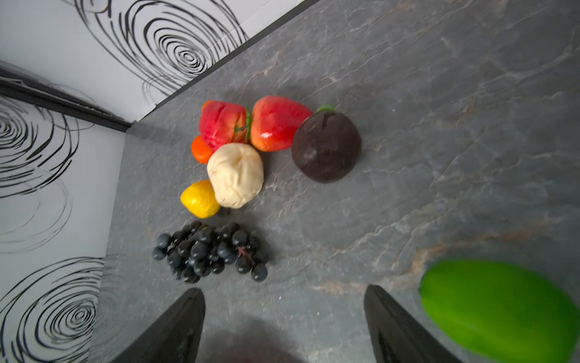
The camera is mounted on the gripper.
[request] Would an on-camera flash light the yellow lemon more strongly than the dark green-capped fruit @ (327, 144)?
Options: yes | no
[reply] no
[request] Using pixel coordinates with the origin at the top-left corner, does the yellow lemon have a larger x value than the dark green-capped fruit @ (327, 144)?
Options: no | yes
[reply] no
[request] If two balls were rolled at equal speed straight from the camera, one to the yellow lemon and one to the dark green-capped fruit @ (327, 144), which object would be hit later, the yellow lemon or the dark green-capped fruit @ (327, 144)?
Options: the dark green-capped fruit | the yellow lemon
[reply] the yellow lemon
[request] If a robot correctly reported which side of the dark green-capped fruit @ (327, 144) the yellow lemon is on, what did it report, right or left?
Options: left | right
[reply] left
